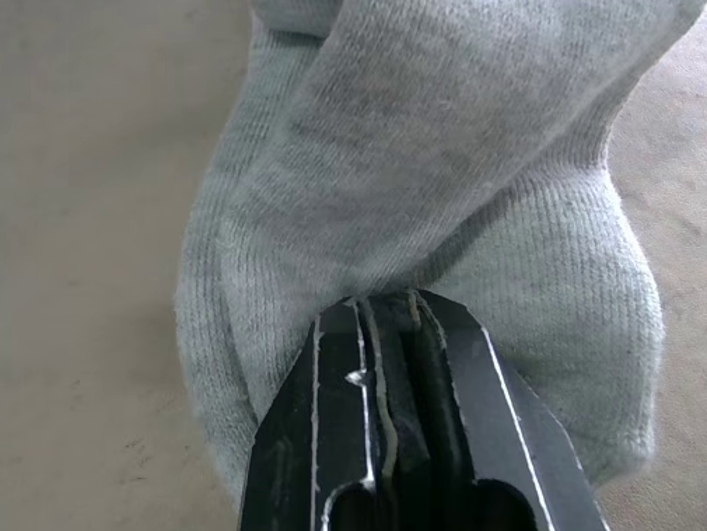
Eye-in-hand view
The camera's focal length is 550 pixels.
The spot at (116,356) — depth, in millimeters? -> 91 millimeters
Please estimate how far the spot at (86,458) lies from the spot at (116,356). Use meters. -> 0.017 meters
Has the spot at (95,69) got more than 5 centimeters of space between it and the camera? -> yes
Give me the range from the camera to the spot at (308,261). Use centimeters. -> 9.4 centimeters
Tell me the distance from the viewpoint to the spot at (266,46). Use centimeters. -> 10.0 centimeters
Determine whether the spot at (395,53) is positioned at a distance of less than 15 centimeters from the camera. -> yes
